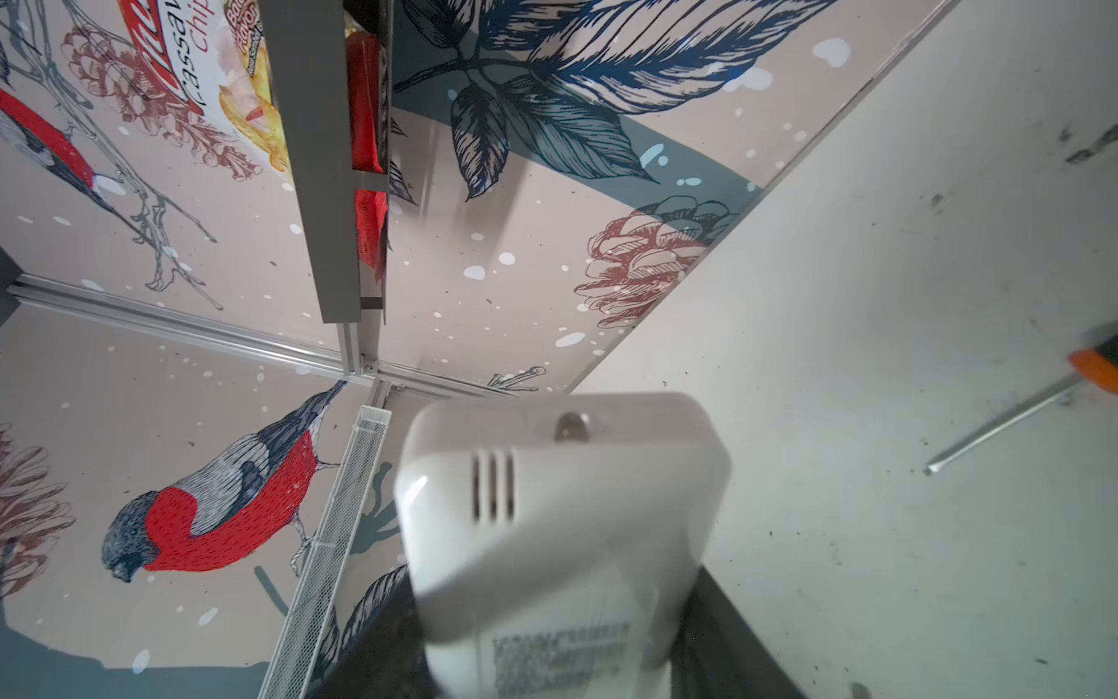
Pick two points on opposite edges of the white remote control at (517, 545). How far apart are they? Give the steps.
Real size ~ 5.1 cm
Edge pixels: (403, 545), (706, 545)
Apparent size = 706 - 403 = 303 px
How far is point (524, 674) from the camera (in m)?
0.07
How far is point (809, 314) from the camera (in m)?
0.30
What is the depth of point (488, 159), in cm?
43.8
